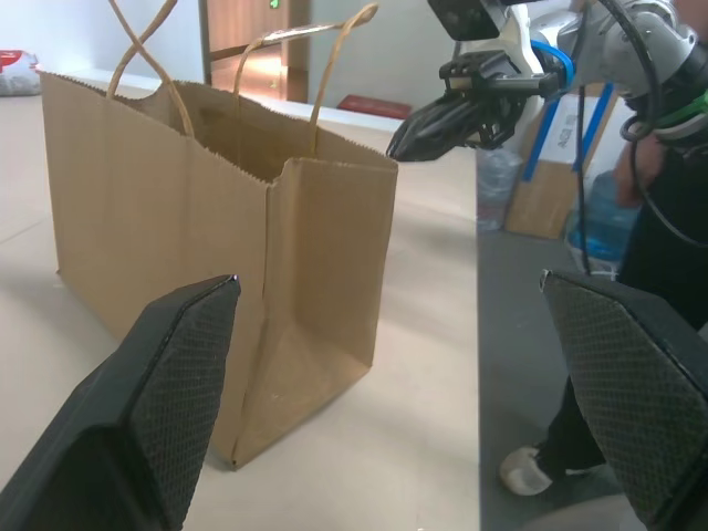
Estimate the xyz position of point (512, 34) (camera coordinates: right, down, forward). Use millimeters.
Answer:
(107, -156, 291)

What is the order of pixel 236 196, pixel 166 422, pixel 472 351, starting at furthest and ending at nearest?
pixel 472 351, pixel 236 196, pixel 166 422

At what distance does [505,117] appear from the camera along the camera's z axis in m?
0.297

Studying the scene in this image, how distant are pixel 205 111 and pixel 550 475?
1.009m

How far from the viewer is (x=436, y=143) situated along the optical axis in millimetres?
296

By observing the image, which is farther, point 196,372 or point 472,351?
point 472,351

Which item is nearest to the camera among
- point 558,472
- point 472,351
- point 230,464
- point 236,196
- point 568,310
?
point 568,310

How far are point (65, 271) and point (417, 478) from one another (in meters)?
0.270

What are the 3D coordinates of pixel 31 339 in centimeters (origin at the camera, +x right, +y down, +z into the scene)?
(-20.0, 4.6, 26.6)

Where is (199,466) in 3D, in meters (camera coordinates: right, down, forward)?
(-0.026, 0.034, 0.074)

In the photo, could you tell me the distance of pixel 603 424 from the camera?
7.7cm

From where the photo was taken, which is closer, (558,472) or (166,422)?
(166,422)

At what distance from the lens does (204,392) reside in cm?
7.5

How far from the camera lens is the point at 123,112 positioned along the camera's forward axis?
20.7 centimetres

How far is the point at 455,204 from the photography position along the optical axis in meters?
0.514

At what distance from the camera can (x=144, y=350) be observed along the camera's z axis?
0.064 meters

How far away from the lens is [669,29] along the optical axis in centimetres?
30.5

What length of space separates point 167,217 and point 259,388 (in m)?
0.090

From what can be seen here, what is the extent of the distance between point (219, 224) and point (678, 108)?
360 millimetres

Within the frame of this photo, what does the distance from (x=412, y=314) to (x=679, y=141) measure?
0.859ft

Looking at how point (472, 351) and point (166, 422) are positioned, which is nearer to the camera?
point (166, 422)

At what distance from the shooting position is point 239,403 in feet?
0.648
